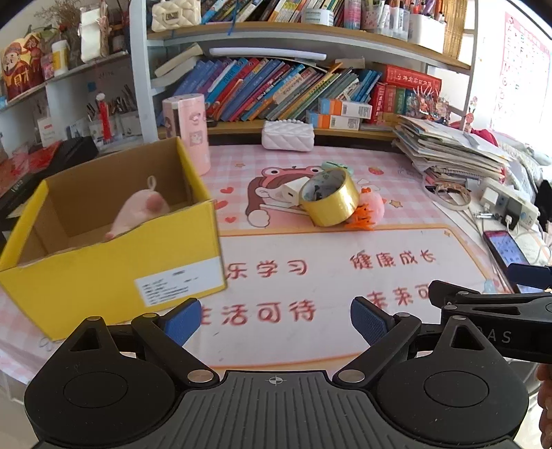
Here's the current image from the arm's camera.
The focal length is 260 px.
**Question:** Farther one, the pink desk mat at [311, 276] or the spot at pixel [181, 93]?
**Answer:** the spot at pixel [181, 93]

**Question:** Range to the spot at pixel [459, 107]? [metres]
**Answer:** roughly 0.616 m

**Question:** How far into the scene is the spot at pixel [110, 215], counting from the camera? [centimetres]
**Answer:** roughly 35.8 cm

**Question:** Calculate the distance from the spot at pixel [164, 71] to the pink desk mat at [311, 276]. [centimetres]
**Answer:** roughly 63.6 cm

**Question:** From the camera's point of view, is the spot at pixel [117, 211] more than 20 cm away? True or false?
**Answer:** true

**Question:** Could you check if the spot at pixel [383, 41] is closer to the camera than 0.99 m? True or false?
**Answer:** true

